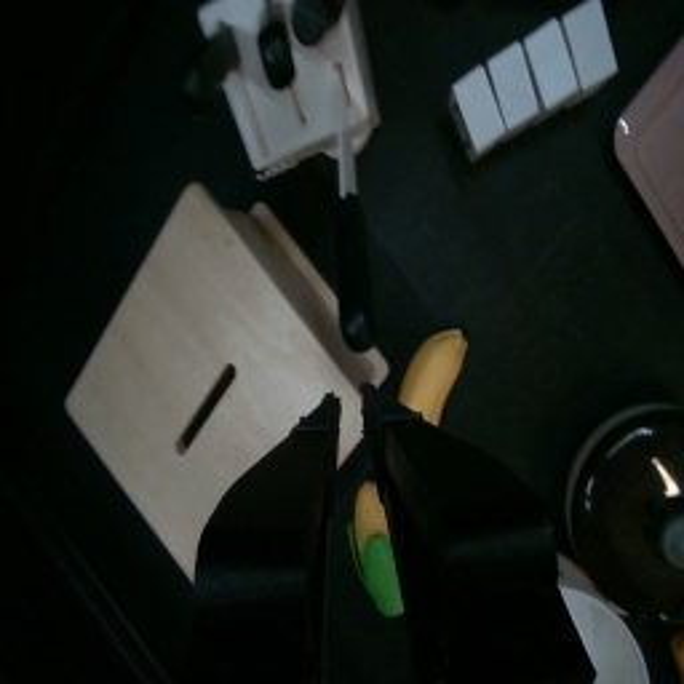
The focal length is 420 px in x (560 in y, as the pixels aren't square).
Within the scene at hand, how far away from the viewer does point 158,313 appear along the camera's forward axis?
25.2cm

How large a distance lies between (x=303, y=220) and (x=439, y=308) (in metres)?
0.122

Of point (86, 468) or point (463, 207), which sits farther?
point (86, 468)

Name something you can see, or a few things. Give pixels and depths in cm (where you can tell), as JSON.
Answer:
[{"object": "paring knife", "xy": [348, 247]}, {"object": "holder", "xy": [183, 375], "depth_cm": 25.4}, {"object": "banana", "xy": [420, 375], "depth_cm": 30.6}]

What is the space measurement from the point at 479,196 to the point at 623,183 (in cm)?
9.8

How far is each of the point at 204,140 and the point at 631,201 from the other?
1.085 ft

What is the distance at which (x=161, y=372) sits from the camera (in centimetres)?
25.6

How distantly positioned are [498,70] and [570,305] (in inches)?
5.35

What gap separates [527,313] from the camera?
0.314 meters

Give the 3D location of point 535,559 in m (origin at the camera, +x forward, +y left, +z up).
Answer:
(0.071, -0.033, -0.028)

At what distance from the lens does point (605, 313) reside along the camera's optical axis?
0.993ft

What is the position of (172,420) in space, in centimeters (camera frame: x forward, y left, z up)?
(25.8, 10.5, -3.5)

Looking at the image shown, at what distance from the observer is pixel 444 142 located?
314mm

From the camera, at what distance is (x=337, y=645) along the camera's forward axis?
385 millimetres

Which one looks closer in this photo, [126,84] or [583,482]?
[583,482]

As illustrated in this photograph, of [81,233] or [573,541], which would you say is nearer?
[573,541]

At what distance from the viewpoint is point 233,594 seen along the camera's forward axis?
69 millimetres

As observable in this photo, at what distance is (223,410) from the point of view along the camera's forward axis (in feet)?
0.823
